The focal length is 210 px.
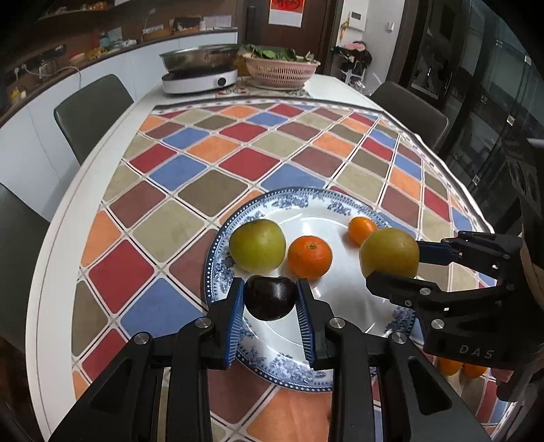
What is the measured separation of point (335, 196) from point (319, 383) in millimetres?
204

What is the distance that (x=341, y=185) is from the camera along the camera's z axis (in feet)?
0.925

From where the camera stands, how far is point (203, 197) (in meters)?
0.247

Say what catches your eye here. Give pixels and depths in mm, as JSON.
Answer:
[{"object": "dark plum", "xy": [271, 297], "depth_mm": 105}]

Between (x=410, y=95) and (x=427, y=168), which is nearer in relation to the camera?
(x=427, y=168)

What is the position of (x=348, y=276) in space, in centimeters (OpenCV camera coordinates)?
(7.9, 4.6, 19.6)

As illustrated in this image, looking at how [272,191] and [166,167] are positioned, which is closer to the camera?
[272,191]

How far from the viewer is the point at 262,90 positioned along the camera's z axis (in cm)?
53.3

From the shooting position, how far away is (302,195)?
0.244 m

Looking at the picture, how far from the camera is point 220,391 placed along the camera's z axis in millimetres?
128

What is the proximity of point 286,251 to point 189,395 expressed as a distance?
171 millimetres

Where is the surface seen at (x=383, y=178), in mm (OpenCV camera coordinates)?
(193, -90, 308)

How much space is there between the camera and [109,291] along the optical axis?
16.4cm

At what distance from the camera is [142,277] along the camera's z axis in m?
0.179

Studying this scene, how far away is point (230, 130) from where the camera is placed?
35.3 cm

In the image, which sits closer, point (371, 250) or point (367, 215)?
point (371, 250)

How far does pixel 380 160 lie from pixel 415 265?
0.290 m

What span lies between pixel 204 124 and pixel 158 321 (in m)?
0.364
